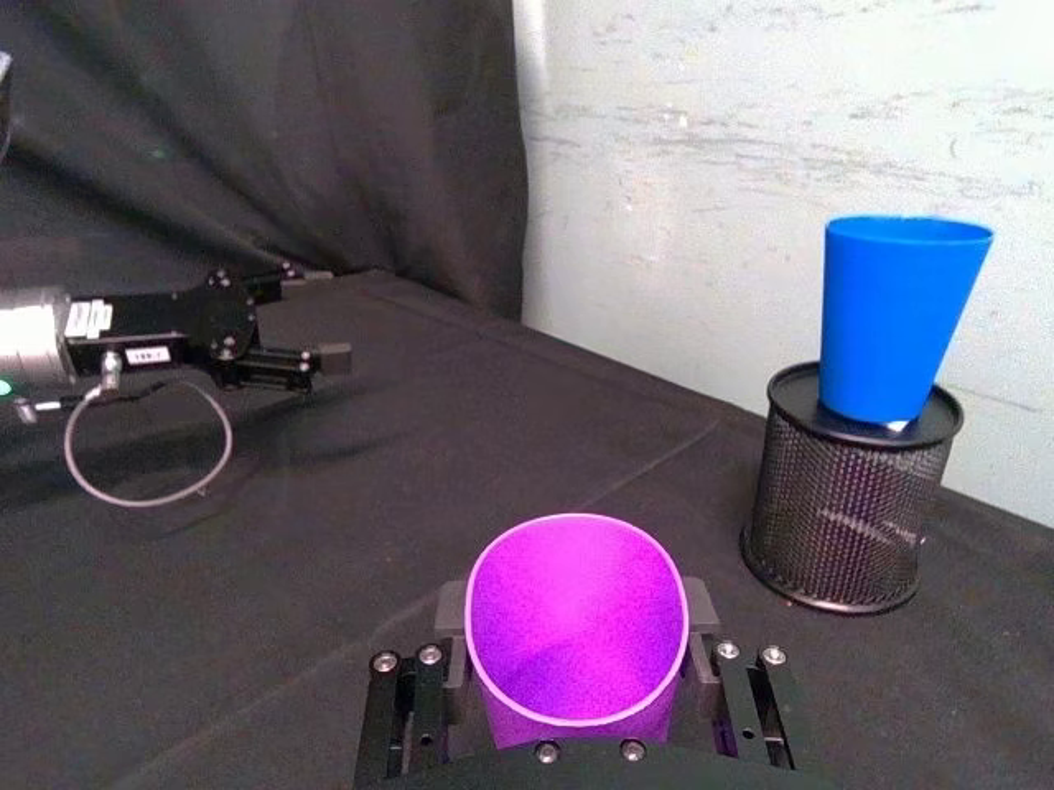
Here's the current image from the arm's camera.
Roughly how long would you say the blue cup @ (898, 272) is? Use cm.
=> Approx. 9.4 cm.
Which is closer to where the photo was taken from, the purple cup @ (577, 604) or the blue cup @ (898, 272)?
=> The purple cup.
